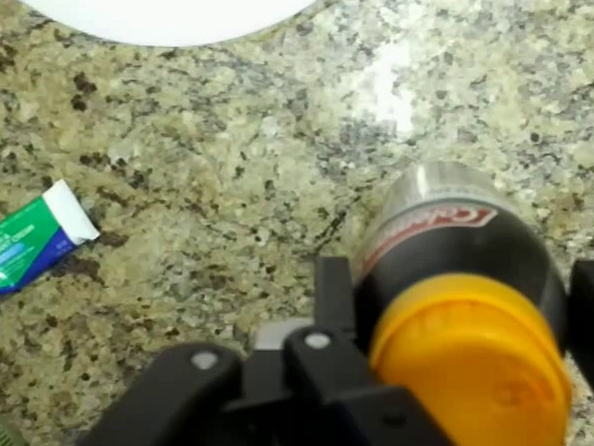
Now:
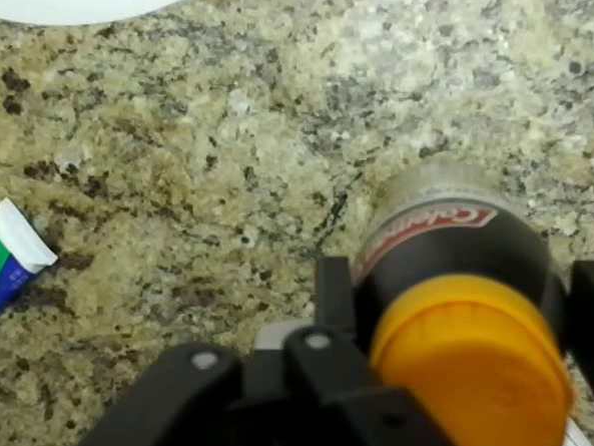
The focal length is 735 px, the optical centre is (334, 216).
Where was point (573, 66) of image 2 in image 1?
[533, 136]
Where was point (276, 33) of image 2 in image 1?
[308, 77]
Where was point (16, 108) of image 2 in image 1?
[81, 106]
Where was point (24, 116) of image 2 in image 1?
[87, 113]
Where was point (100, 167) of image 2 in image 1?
[146, 164]
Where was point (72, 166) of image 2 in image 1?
[122, 160]
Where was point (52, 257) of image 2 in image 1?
[95, 233]
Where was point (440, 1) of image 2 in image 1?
[439, 71]
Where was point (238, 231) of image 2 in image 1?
[253, 230]
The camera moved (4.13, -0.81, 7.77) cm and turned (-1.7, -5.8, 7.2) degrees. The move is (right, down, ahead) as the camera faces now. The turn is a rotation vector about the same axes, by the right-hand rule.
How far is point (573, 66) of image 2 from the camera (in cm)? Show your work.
Same point in image 1: (533, 136)
Lens distortion: small
Corrected for the turn = (533, 136) rotated by (1.7, 5.8, -7.2) degrees = (603, 81)
Disparity in x = 603 - 573 = 30 px
Pixels from centre = 603 - 334 = 269 px
Depth = (focal length * move right - pixels from centre * move ahead) / disparity = (735 * 4.13 - 269 * 7.77) / 30 = (3035.55 - 2090.13) / 30 = 945.42 / 30 = 31.5 cm
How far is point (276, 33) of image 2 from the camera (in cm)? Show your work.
Same point in image 1: (308, 77)
Lens distortion: small
Corrected for the turn = (308, 77) rotated by (1.7, 5.8, -7.2) degrees = (364, 54)
Disparity in x = 364 - 276 = 88 px
Pixels from centre = 364 - 334 = 30 px
Depth = (focal length * move right - pixels from centre * move ahead) / disparity = (735 * 4.13 - 30 * 7.77) / 88 = (3035.55 - 233.1) / 88 = 2802.45 / 88 = 31.8 cm
